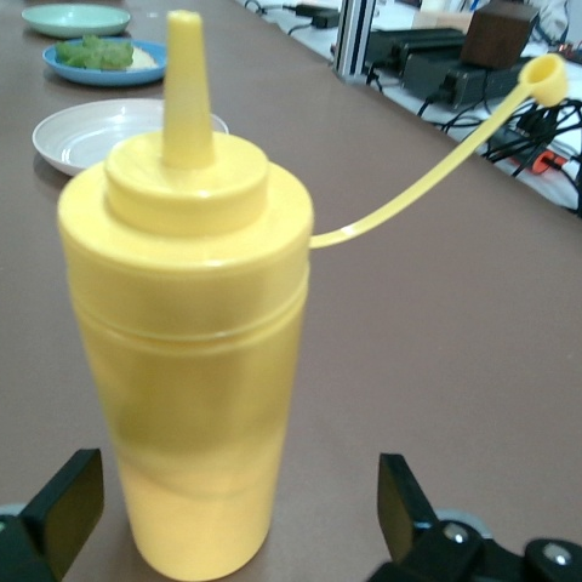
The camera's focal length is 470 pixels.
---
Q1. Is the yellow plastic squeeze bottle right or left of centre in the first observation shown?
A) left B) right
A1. A

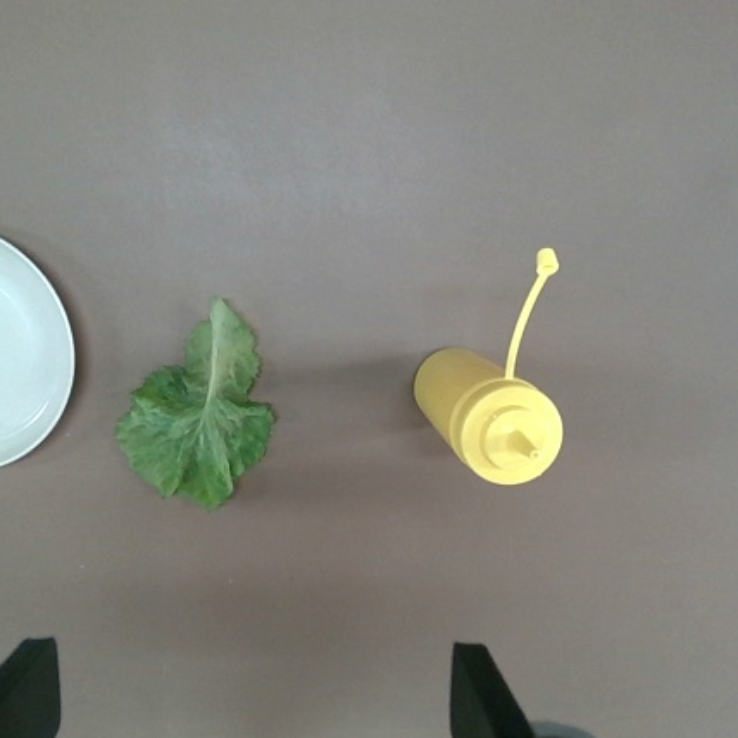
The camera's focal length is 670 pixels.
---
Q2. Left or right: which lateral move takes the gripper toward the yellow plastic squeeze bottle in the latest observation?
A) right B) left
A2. A

